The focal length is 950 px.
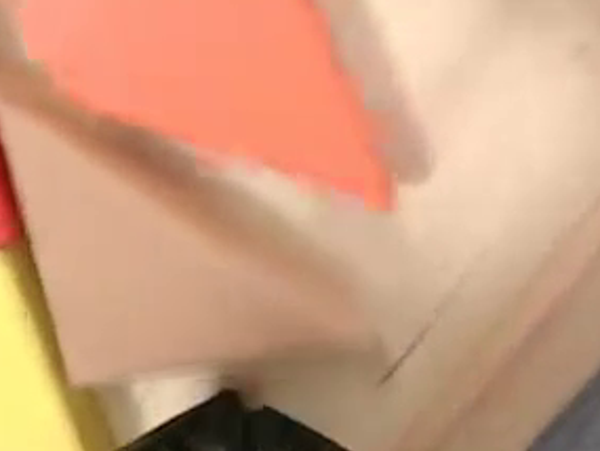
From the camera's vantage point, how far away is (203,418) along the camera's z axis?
11.5cm

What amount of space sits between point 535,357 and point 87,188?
5.5 centimetres

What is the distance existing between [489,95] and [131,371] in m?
0.052

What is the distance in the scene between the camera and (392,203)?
0.331ft

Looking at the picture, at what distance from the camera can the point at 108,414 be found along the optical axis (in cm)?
12.2

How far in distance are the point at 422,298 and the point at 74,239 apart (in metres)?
0.041

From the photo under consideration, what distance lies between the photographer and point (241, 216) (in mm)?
109

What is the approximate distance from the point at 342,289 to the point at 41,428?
0.129 feet

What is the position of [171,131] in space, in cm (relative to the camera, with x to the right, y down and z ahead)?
(-1.3, -1.0, 9.9)

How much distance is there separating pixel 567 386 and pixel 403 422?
0.022 meters

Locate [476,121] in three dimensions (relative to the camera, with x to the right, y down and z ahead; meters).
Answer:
(0.019, -0.011, 0.105)

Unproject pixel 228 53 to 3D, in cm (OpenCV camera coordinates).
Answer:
(-0.7, -1.7, 9.5)

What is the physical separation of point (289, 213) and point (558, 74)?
0.033m

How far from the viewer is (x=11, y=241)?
0.340 feet

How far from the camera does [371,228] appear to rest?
11.0 centimetres

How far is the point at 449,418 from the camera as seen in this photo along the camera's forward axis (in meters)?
0.117

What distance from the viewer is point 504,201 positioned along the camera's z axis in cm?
10.9

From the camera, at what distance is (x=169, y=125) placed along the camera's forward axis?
0.098 m
